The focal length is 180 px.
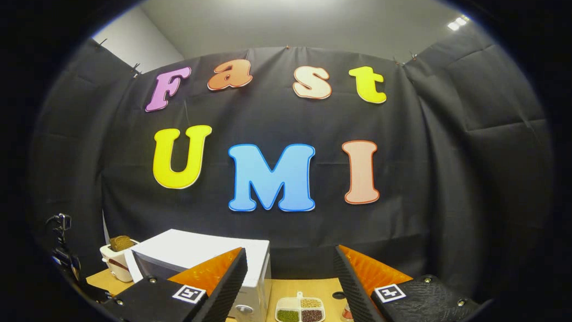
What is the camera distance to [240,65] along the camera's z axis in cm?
76.9

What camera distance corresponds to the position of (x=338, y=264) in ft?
0.388

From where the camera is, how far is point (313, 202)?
644 mm

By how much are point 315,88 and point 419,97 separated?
1.859 feet

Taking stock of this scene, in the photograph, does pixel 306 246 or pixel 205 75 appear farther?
pixel 205 75

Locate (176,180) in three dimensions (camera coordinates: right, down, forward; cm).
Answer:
(-47.0, 8.2, 64.1)

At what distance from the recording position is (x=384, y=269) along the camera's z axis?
0.086 m

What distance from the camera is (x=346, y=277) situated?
9.3cm

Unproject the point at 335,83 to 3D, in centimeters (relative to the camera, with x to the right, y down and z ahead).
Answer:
(23.5, -43.0, 74.9)

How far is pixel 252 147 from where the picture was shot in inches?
26.84

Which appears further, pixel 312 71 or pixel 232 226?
pixel 312 71

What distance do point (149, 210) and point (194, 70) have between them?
858 mm

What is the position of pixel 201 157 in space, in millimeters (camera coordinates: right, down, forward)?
(-347, -21, 665)

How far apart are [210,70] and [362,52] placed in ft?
2.959

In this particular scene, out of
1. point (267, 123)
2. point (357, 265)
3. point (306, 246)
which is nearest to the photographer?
point (357, 265)

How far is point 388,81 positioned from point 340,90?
1.072ft

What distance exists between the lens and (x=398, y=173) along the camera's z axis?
25.85 inches

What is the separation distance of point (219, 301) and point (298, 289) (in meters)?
0.646

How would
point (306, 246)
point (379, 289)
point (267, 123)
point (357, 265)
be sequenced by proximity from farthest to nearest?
1. point (267, 123)
2. point (306, 246)
3. point (357, 265)
4. point (379, 289)

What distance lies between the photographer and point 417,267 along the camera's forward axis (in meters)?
0.506

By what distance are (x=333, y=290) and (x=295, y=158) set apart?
24.13 inches

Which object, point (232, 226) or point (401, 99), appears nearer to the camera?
point (232, 226)

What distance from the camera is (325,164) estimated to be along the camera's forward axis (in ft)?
2.202
